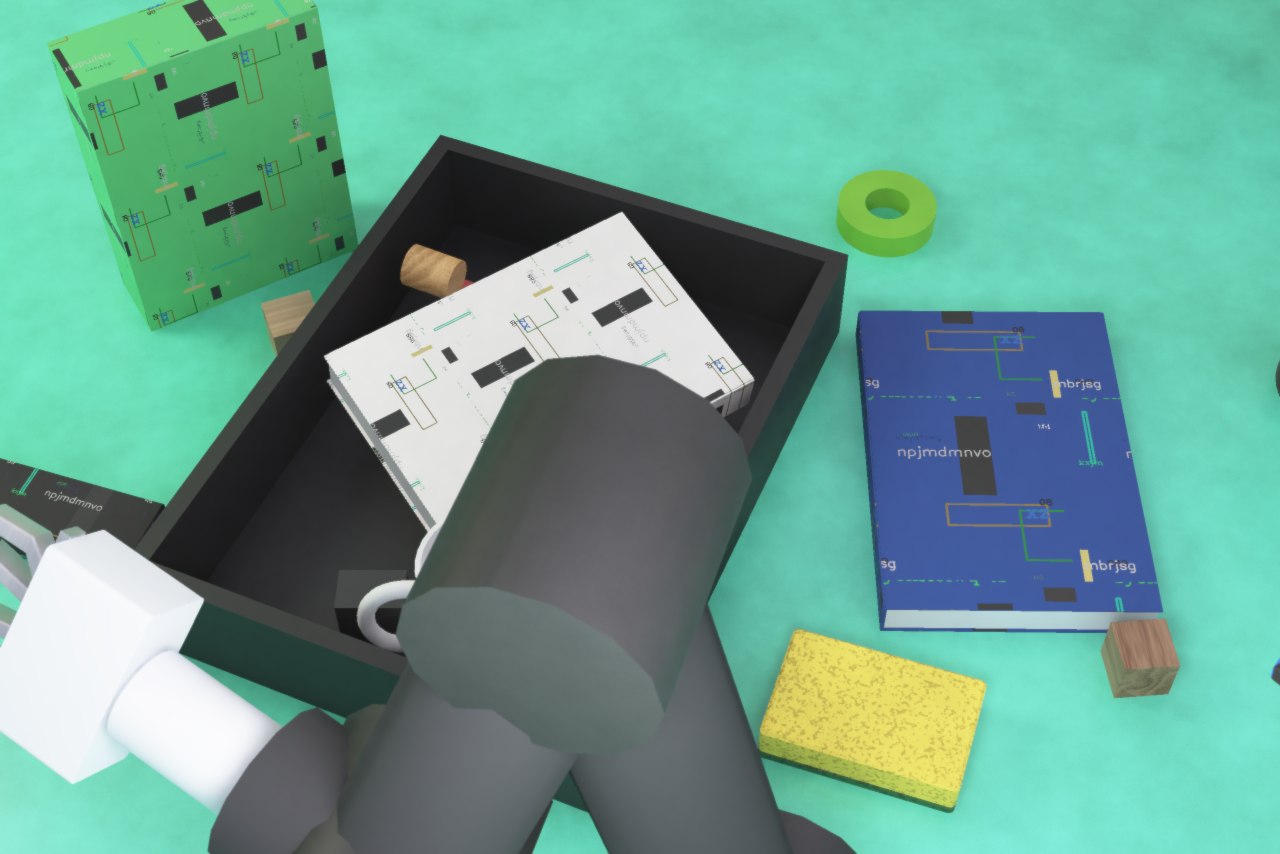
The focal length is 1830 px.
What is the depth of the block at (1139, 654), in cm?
107.4
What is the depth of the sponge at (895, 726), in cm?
101.8
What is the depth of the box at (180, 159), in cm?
117.2
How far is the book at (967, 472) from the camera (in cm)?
116.7
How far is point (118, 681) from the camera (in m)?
0.767
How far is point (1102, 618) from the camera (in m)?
1.092
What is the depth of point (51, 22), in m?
1.472
